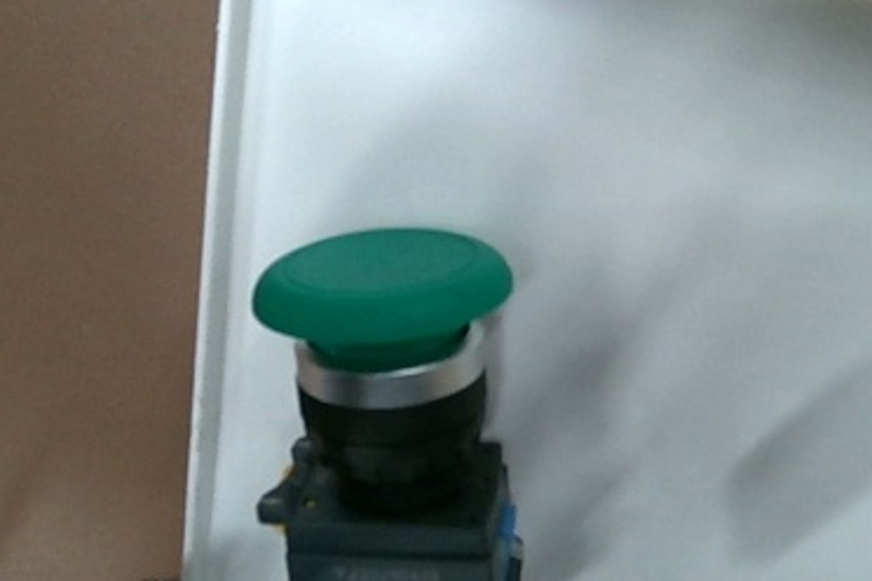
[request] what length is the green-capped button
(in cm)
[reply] 4.8cm
